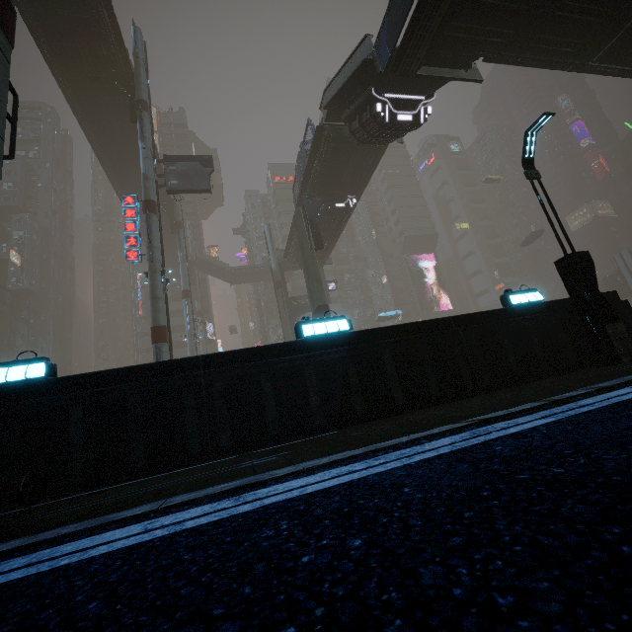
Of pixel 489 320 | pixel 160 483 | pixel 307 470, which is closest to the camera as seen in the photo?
pixel 307 470

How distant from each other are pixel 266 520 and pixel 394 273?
7683 centimetres

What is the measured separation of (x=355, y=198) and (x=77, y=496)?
27470 mm

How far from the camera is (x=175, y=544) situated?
1.67 metres

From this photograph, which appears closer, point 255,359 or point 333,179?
point 255,359

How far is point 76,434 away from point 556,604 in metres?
6.67

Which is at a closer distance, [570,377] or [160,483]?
[160,483]

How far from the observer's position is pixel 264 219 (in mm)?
68562

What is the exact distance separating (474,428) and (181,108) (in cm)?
9256

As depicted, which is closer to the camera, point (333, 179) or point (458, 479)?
point (458, 479)

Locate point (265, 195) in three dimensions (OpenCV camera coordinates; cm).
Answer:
(-1166, -2773, 7244)

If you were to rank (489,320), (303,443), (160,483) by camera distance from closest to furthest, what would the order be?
(160,483) → (303,443) → (489,320)

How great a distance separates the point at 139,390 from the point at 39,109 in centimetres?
9732

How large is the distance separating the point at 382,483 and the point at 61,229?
3442 inches

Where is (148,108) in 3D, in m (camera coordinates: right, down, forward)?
(-12.87, -15.98, 24.30)

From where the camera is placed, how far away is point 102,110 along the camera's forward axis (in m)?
27.9

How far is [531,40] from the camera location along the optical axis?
14.3 m

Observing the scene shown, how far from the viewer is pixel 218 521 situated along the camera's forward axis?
191cm

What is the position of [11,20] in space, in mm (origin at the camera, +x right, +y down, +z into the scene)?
(-6511, -6321, 6754)

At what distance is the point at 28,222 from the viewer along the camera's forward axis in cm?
5756

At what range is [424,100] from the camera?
1662 centimetres

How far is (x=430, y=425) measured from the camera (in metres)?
4.18

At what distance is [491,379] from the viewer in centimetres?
748
